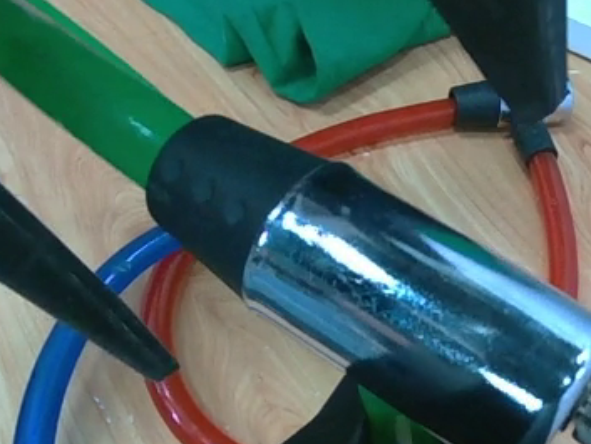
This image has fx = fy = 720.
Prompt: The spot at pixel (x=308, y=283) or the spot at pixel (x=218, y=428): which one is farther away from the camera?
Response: The spot at pixel (x=218, y=428).

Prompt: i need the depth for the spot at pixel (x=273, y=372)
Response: ~28.4 cm.

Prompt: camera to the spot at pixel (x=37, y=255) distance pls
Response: ~10.0 cm.

